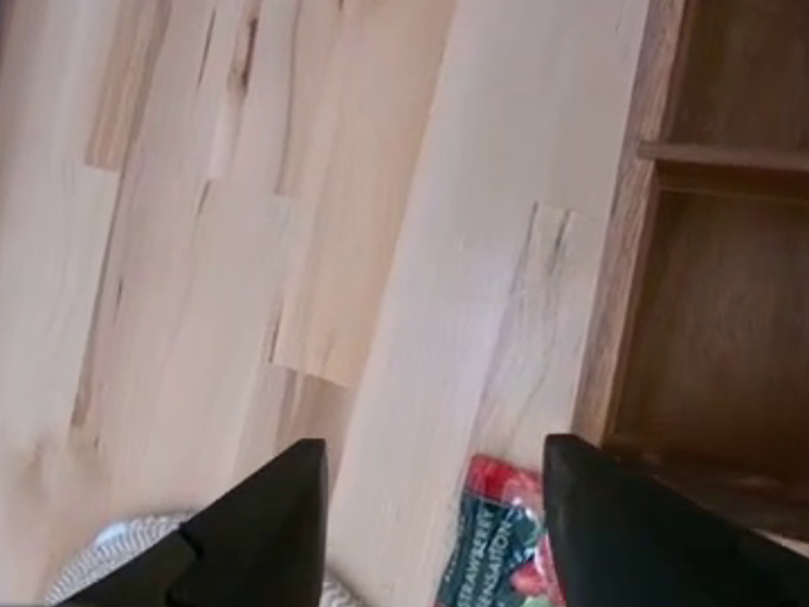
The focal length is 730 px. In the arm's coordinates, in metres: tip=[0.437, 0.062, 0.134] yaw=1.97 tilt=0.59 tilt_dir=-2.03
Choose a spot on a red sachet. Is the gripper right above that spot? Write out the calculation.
Red sachet: pixel (511, 578)
Going straight down, the gripper lands at: (577, 440)
Error right in the picture ~ -0.022 m
Error up in the picture ~ -0.045 m
Picture right, in the arm's axes = (cos(yaw), sin(yaw)) = (cos(1.97), sin(1.97)) = (-0.389, 0.921)
Picture up, in the arm's axes = (-sin(yaw), cos(yaw)) = (-0.921, -0.389)
Move = error right * picture right + error up * picture up = -0.022 * (-0.389, 0.921) + (-0.045) * (-0.921, -0.389) = (0.050, -0.003) m
Goal = tip + move = (0.437, 0.062) + (0.050, -0.003) = (0.487, 0.059) m
Length of the move = sqrt(0.050**2 + (-0.003)**2) = 0.050 m
Lined up (within 0.02 m)? 0.050 >= 0.02, so no
